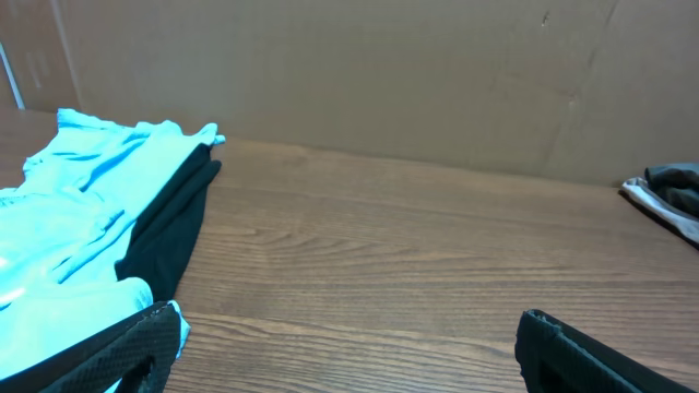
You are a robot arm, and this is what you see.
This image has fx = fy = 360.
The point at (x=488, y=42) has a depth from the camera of 535 mm.
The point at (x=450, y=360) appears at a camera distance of 281 mm.
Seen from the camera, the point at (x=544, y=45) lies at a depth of 539 mm.
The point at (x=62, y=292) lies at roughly 250 mm from the camera.
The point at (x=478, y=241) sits 425 mm from the camera.
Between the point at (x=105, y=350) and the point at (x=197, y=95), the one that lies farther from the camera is the point at (x=197, y=95).
